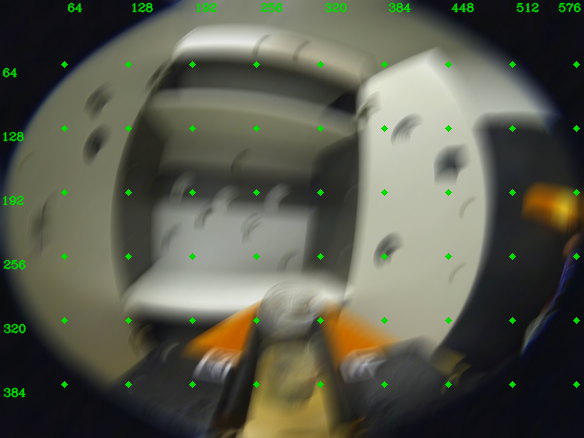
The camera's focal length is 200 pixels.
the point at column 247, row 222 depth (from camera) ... 540 mm
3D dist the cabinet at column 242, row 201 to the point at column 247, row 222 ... 70 mm
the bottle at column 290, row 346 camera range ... 107 mm
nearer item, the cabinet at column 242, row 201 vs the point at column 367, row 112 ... The point at column 367, row 112
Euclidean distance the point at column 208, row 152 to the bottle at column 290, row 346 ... 544 mm
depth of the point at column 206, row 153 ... 484 mm
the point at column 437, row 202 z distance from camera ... 213 mm
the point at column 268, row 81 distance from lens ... 390 mm
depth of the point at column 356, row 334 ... 94 mm
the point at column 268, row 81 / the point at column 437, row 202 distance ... 499 mm
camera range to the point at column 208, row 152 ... 486 mm
